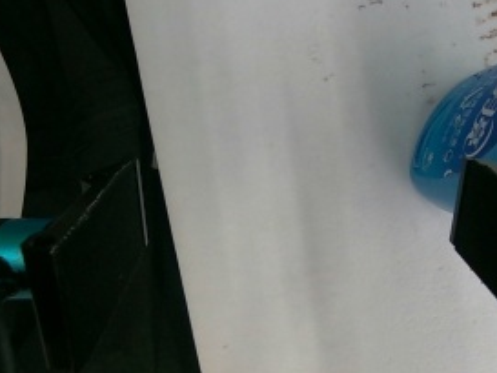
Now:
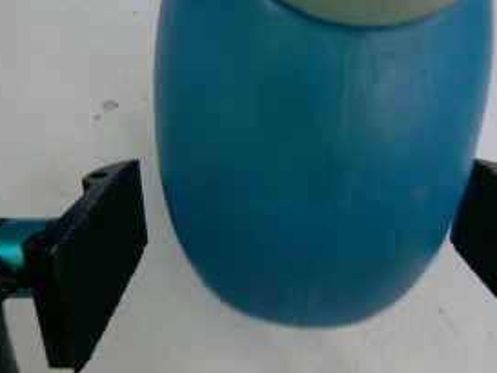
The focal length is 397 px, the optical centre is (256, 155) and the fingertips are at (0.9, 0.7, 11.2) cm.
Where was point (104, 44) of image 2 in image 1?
out of view
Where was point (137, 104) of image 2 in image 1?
[398, 9]
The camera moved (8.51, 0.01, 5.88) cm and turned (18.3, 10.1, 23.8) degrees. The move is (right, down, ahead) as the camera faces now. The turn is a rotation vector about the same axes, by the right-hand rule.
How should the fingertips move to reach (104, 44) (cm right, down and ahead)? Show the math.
Match in image 1: out of view, so can't triangulate
Estimated depth ≈ 24.1 cm
Right of the camera = (x - centre x) * depth / focal length = (104 - 256) * 24.1 / 397 = -9.2 cm
Down from the camera = (y - centre y) * depth / focal length = (44 - 155) * 24.1 / 397 = -6.7 cm
Offset = (right, down, depth) - fingertips = (-9.2, -6.7, 24.1) - (0.9, 0.7, 11.2) = (-10.1, -7.4, 12.9) cm
Is that point where the fingertips would close? no
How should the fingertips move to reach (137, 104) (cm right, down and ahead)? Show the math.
Match in image 1: (398, 9)
Lens distortion: small
Without the rotation = (398, 9) rotated by (-18.3, -10.1, -23.8) degrees = (279, 116)
Disparity in x = 279 - 137 = 142 px
Pixels from centre = 279 - 256 = 23 px
Depth = (focal length * move right - pixels from centre * move ahead) / disparity = (397 * 8.51 - 23 * 5.88) / 142 = (3378.47 - 135.24) / 142 = 3243.23 / 142 = 22.8 cm
Right of the camera = (x - centre x) * depth / focal length = (137 - 256) * 22.8 / 397 = -6.8 cm
Down from the camera = (y - centre y) * depth / focal length = (104 - 155) * 22.8 / 397 = -2.9 cm
Offset = (right, down, depth) - fingertips = (-6.8, -2.9, 22.8) - (0.9, 0.7, 11.2) = (-7.7, -3.6, 11.6) cm
Is that point where the fingertips would close? no
